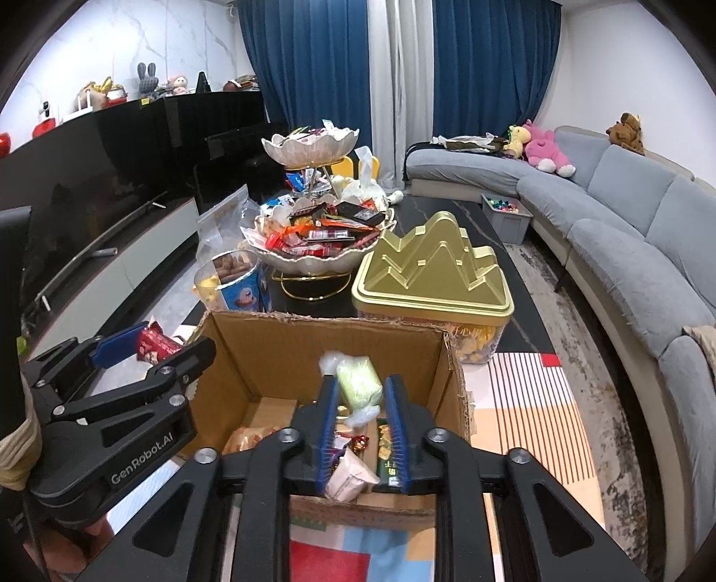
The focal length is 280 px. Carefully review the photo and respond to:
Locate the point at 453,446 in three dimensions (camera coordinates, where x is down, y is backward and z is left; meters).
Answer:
(0.041, -0.072, -0.027)

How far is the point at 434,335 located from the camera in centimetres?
22.2

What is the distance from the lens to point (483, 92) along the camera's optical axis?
1.691 m

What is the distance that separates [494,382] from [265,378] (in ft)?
0.976

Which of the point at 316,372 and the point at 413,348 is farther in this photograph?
the point at 316,372

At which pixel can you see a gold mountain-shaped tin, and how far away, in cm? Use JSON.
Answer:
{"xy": [432, 273], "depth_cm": 30.7}

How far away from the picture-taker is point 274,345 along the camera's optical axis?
0.258 meters

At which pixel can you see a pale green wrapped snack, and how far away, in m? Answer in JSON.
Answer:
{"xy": [358, 385], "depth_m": 0.116}

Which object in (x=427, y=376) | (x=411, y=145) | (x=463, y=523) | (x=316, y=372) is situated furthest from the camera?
(x=411, y=145)

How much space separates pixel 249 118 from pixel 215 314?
8.370 ft

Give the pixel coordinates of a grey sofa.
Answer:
(627, 233)

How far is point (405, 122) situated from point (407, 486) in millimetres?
2525

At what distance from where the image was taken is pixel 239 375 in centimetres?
29.9

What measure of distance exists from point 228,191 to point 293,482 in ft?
6.753

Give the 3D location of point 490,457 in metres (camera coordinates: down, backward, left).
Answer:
(0.047, -0.070, -0.040)

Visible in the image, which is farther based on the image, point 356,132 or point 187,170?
point 187,170

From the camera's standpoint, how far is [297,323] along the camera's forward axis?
23.6 centimetres

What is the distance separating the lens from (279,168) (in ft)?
6.779

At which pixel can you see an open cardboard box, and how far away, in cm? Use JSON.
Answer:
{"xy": [287, 354], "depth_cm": 26.3}

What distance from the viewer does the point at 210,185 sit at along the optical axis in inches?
57.69

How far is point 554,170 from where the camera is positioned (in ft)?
4.798
